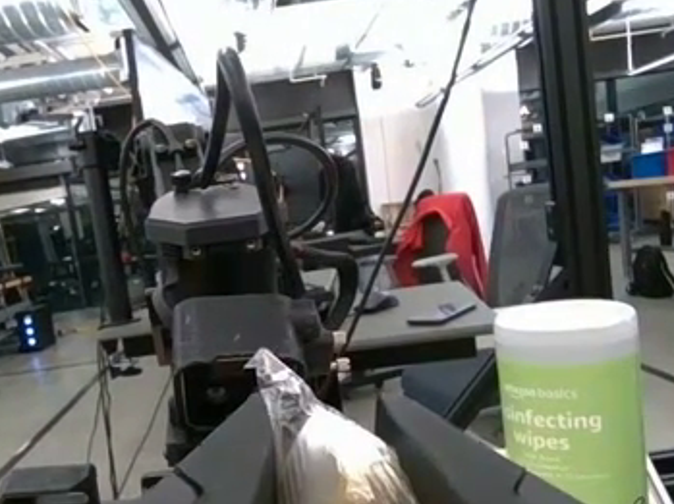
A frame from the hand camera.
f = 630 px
(1) How far does the hand have to reach forward to get level with the large green-and-white container at x=564, y=340 in m? Tell me briefly.
Solution: 0.334 metres ahead.
(2) Check the distance from my fingertips to the pale green label at x=574, y=418. Answer in m. Tell me briefly.
Solution: Around 0.429 metres to the pale green label at x=574, y=418.
(3) left or right to line up w/ the large green-and-white container at x=564, y=340? Tell me briefly.
Solution: Should be right.
